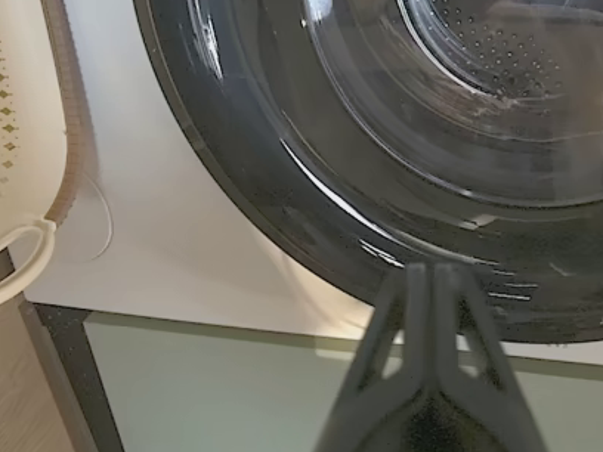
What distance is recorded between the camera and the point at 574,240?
475 mm

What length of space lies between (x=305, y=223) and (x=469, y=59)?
0.16m

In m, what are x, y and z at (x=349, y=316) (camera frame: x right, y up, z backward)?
(0.040, -0.074, -0.595)

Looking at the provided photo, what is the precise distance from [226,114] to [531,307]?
0.24m

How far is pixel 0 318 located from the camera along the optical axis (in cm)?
72.7

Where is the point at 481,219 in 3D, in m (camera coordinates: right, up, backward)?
(0.124, 0.003, -0.494)

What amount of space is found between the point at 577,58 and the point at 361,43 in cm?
14.3

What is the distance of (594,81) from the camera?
0.44m

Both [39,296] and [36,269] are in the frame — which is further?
[39,296]

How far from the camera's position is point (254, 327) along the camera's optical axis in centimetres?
63.6

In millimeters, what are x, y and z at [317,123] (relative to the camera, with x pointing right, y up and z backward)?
(10, 67, -479)

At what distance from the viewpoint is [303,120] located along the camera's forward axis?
0.48 m

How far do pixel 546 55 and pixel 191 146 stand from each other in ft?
0.79

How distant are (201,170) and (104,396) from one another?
328 mm

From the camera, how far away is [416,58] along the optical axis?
47.3 centimetres

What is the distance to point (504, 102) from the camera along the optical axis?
46.6 centimetres

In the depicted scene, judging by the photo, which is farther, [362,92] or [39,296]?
[39,296]

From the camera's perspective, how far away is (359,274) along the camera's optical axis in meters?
0.51

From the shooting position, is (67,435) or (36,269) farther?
(67,435)

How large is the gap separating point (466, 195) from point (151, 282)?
0.29 meters

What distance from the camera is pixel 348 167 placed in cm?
48.7
